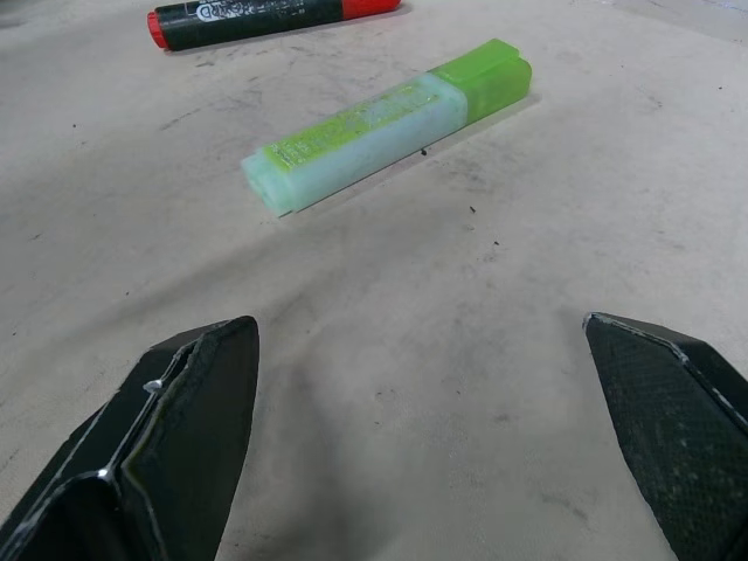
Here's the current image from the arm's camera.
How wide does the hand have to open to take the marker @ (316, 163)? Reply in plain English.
Close to 2.3 cm.
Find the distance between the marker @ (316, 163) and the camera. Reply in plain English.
That's 14.1 cm.
